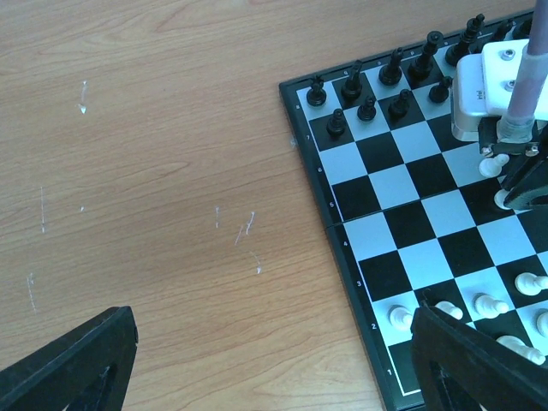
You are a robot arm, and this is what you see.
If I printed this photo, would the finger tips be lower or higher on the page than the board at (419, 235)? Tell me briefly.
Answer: The finger tips are lower in the photo.
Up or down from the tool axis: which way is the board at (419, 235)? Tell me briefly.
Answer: Shift down.
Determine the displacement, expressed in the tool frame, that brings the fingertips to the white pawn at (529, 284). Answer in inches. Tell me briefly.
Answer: You'd move 7.1 in right, 3.0 in down and 4.6 in forward.
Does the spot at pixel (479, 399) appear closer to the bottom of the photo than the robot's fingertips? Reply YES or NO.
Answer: YES.
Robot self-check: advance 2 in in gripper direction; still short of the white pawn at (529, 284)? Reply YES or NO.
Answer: YES
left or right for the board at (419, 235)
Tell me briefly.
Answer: Right for the board.
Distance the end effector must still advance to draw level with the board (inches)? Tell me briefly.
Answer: The board is 6.0 in ahead.
